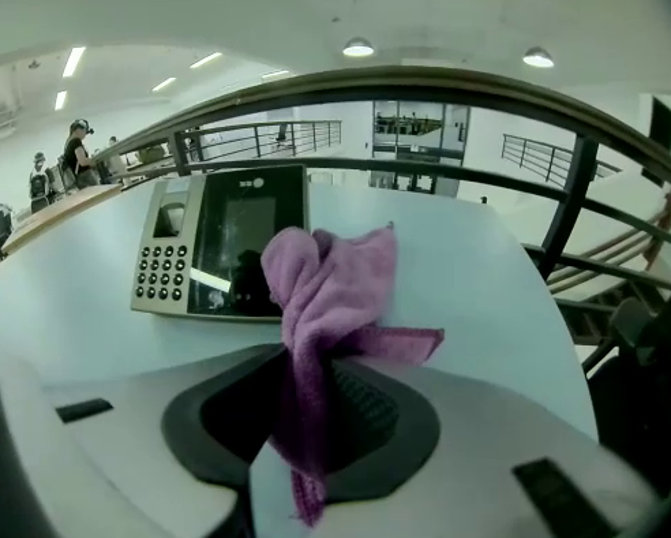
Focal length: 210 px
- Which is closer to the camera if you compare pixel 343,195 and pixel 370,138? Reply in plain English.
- The closer one is pixel 343,195.
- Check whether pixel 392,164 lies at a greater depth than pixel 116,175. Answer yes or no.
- no
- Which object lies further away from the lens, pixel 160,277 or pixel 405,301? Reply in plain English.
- Pixel 405,301 is the farther one.
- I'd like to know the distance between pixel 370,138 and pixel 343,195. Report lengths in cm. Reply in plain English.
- Just about 814.6 centimeters.
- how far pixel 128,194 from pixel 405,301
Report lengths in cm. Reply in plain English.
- Roughly 93.8 centimeters in a straight line.
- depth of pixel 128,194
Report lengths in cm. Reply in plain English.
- Somewhere near 50.6 centimeters.
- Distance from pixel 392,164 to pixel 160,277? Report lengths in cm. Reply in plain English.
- approx 55.1 centimeters
